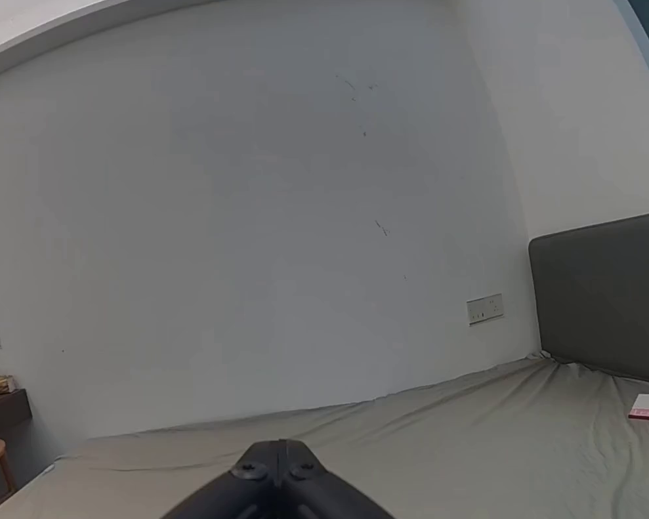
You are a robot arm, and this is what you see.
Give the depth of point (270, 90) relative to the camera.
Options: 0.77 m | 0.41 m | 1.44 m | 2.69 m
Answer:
1.44 m
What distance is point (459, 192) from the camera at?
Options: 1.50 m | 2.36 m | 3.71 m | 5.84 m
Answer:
1.50 m
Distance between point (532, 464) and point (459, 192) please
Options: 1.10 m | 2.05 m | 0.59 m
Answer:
1.10 m
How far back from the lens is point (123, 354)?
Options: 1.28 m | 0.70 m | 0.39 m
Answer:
1.28 m
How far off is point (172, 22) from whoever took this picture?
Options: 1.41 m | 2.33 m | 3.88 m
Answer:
1.41 m
